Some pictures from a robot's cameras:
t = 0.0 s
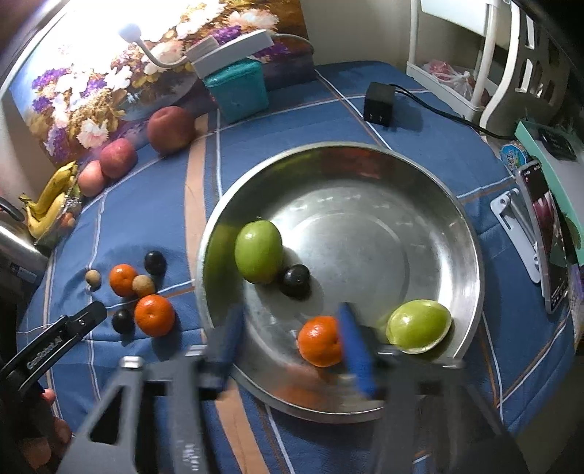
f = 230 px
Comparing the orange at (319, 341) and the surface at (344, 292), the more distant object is the surface at (344, 292).
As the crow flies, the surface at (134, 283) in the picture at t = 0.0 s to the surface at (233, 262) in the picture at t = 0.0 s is 11.5 cm.
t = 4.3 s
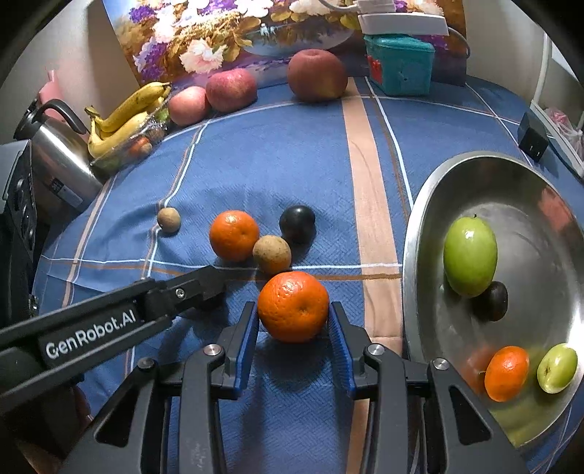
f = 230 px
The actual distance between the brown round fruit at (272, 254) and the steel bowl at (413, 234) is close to 8.7 cm.
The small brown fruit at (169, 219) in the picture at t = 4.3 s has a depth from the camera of 19.0 cm.
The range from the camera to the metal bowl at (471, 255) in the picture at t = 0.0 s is 13.9 cm.
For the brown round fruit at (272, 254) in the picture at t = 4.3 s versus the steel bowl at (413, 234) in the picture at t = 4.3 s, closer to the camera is the steel bowl.
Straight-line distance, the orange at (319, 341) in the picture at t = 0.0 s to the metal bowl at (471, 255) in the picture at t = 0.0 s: 14.0 cm.
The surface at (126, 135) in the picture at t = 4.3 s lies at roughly 25.2 cm from the camera.
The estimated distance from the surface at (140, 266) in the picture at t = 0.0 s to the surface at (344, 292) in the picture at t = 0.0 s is 22.2 cm.
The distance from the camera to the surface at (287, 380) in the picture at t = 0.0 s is 14.2 cm.
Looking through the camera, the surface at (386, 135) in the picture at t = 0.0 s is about 23.9 cm away.
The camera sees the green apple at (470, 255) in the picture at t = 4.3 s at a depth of 9.7 cm.
